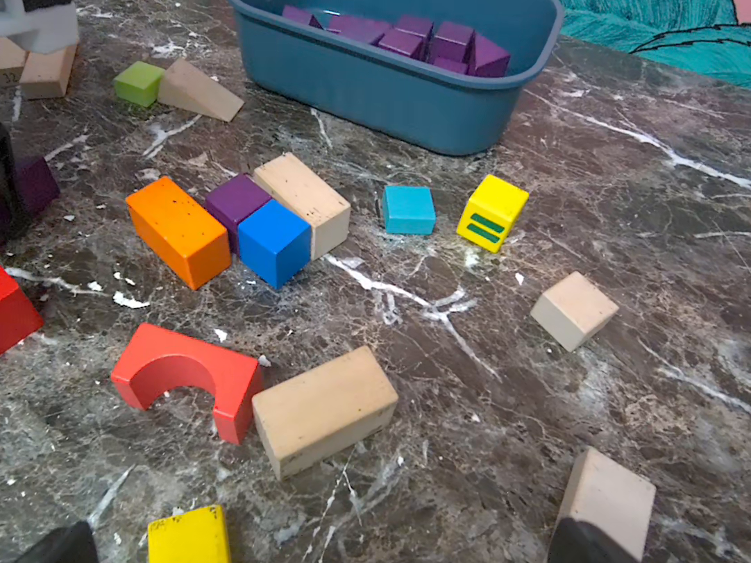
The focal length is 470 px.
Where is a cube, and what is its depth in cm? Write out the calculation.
Pixel: (272, 234)
Endpoints: (246, 218), (303, 266)
Size in the image = sqrt((303 - 246)**2 + (266 - 218)**2) = 75 px
Actual size ~ 4.2 cm
Depth = focal length * actual size / size in the image = 470 * 4.2 / 75 = 26.3 cm
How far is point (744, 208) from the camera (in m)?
0.33
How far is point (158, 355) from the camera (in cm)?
21.4
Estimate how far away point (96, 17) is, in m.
0.45
